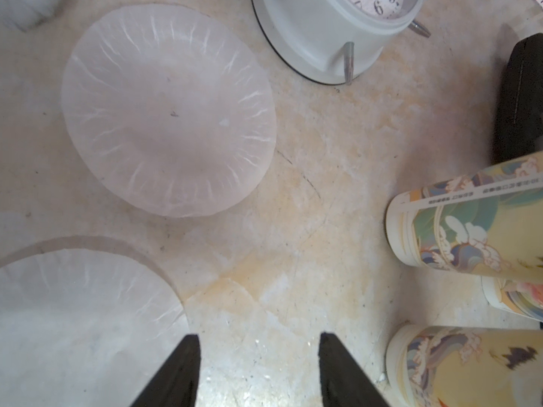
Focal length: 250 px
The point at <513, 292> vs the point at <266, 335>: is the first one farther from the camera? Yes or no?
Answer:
yes
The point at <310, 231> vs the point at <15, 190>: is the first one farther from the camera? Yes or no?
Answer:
yes
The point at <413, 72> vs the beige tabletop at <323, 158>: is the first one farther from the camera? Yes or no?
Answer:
yes
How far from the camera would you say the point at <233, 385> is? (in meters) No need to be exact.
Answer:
Close to 0.16 m.
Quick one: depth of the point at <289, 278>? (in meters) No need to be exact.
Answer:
Maybe 0.18 m.
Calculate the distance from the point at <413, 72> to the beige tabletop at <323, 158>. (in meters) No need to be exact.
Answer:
Looks like 0.14 m.
